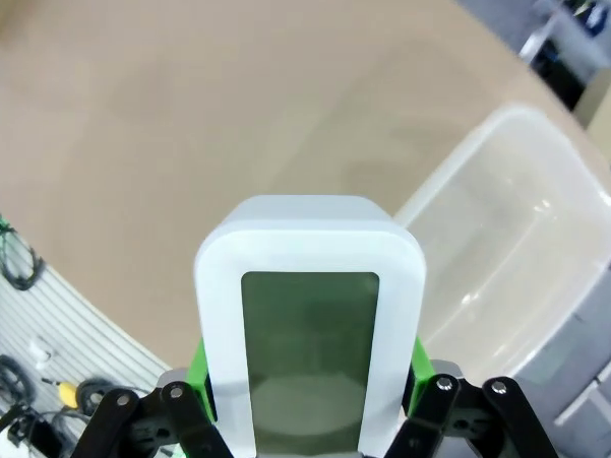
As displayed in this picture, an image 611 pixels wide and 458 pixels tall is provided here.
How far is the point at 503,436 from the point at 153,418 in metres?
0.098

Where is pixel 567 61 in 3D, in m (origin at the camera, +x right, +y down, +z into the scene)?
(1.002, -0.642, 1.052)

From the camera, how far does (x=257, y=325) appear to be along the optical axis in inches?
3.97

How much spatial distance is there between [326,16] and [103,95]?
0.923ft

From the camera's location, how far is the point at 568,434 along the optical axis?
1.510m

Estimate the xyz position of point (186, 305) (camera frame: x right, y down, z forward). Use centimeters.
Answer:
(-15.1, 9.7, 44.7)

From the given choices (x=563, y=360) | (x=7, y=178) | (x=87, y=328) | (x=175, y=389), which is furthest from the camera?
(x=563, y=360)

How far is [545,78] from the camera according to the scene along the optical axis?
3.517 feet

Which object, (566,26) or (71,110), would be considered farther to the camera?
(566,26)

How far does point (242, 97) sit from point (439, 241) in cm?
27.2

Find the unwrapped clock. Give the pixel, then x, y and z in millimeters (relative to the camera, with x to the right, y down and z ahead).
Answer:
[310, 345], at (1, 34, 103)

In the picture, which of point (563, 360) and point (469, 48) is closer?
point (469, 48)

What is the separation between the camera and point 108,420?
8.4 cm

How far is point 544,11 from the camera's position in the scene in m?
1.036

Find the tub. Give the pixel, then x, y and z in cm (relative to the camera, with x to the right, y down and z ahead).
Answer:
[546,194], at (28.5, -4.1, 37.2)

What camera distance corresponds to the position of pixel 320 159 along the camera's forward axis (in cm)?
39.2

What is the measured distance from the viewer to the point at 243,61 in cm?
37.1

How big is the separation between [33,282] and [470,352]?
78.3cm

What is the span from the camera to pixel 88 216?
42.7 cm
